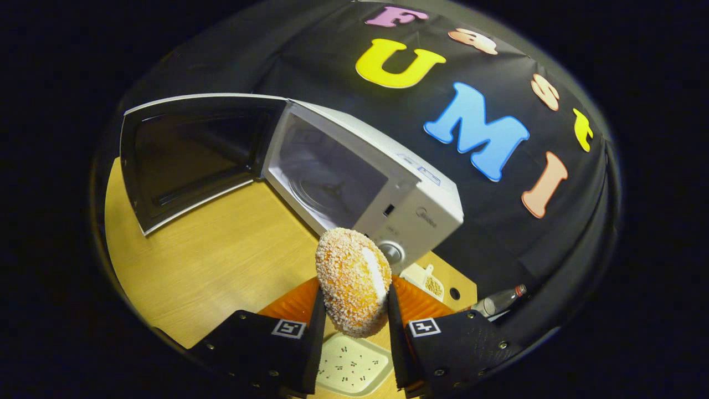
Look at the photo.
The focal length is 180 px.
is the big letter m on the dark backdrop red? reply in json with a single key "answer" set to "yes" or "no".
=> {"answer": "no"}
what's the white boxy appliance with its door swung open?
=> a microwave
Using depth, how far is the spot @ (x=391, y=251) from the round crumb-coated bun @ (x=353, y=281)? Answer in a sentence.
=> The distance from the spot @ (x=391, y=251) to the round crumb-coated bun @ (x=353, y=281) is 15.6 cm.
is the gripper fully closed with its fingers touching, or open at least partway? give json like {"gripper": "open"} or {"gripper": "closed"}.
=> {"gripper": "open"}
